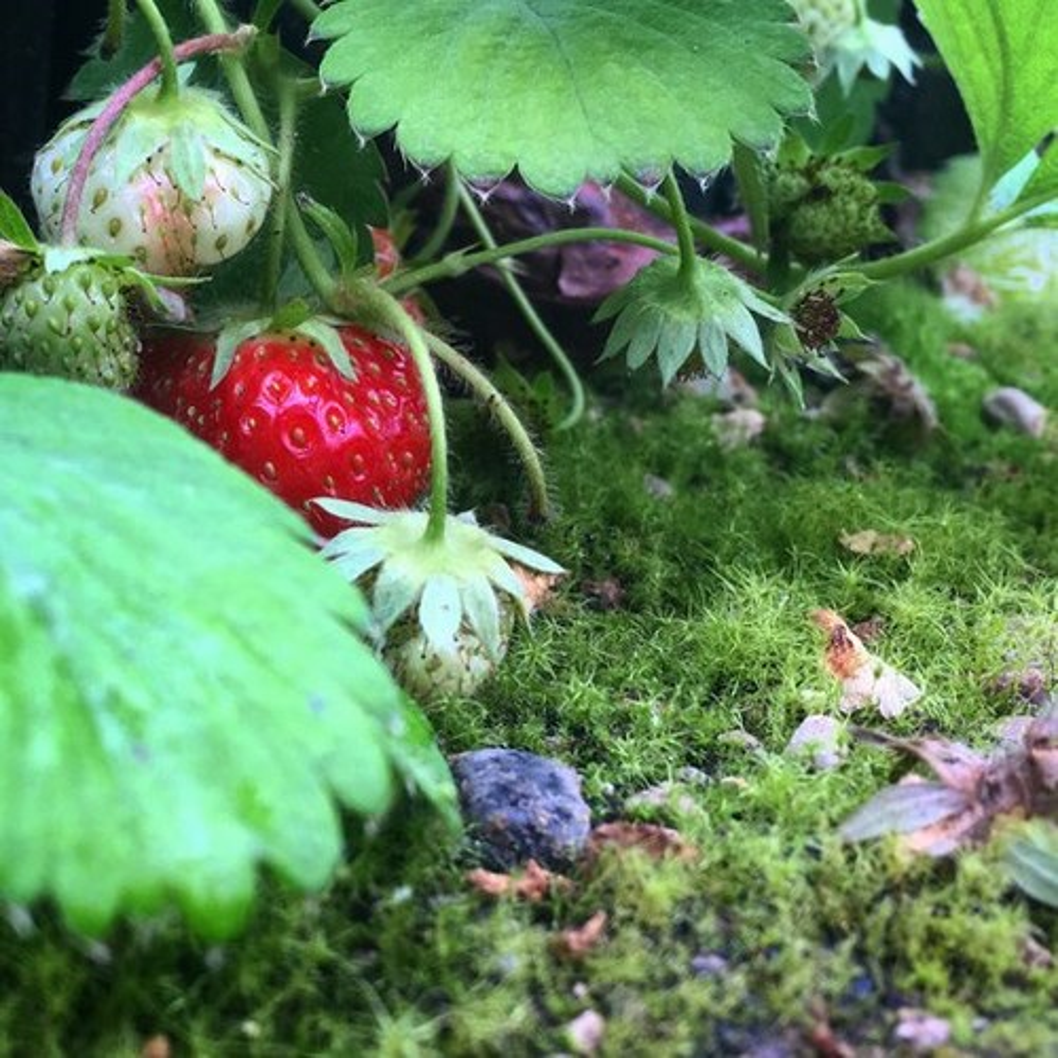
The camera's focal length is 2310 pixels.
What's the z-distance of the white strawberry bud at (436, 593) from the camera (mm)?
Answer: About 198 mm
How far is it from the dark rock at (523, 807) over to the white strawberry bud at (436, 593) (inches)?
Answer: About 0.8 in
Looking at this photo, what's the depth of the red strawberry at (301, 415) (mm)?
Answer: About 214 mm
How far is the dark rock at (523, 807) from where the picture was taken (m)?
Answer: About 0.188 m
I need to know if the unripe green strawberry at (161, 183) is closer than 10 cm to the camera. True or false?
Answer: False
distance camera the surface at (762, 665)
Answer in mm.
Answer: About 217 mm
